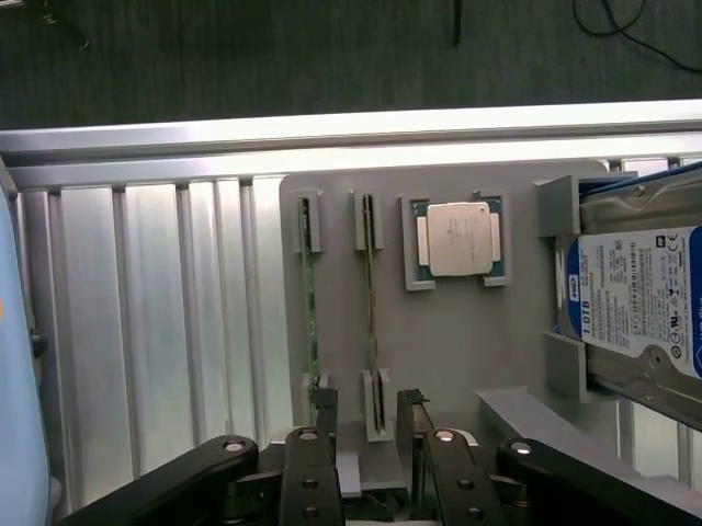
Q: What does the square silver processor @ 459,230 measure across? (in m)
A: roughly 0.037 meters
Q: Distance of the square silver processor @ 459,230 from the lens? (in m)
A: Looks like 0.255 meters.
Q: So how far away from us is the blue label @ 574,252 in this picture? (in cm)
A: Close to 24.4 centimeters.
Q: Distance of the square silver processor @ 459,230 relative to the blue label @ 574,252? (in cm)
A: I get 6.5 centimeters.
